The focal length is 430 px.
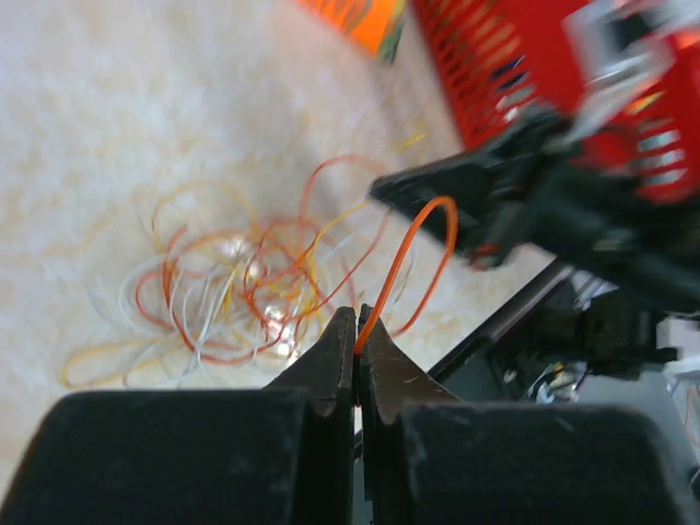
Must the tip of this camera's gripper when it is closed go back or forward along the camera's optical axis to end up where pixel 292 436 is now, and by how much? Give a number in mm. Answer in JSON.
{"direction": "back", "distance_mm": 113}

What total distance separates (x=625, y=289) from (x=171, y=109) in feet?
1.112

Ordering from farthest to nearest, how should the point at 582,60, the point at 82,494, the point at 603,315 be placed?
the point at 603,315 → the point at 582,60 → the point at 82,494

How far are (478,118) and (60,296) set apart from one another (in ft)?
1.400

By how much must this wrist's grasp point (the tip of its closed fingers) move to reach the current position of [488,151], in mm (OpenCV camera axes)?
(76, -84, 98)

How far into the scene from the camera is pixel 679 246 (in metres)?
0.213

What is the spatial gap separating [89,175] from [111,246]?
51mm

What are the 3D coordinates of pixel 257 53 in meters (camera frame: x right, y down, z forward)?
(-0.087, -0.186, 0.376)

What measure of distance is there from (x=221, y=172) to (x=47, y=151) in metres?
0.116

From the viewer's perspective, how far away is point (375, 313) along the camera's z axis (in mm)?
137

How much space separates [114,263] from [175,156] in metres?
0.092

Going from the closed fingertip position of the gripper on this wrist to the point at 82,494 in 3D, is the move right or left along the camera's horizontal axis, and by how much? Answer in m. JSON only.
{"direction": "left", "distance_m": 0.020}

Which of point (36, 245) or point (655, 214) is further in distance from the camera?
point (36, 245)

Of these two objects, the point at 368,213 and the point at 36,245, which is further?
the point at 368,213

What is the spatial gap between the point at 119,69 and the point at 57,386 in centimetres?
22.7

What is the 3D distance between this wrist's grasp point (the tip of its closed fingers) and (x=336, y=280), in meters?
0.246

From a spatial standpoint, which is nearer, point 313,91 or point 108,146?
point 108,146

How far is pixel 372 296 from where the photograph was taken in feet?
1.360

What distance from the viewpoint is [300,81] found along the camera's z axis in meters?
0.396

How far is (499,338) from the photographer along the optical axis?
1.639 ft

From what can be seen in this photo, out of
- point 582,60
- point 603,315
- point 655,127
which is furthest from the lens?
point 603,315

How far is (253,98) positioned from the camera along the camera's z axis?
0.368 meters

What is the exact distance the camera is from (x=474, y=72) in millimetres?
455

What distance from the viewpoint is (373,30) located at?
41.1cm

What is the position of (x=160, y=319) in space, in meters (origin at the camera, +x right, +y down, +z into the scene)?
(-0.142, 0.041, 0.310)

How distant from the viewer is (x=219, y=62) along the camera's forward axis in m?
0.355

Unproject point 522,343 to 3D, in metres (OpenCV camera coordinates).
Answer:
(0.201, 0.097, 0.513)
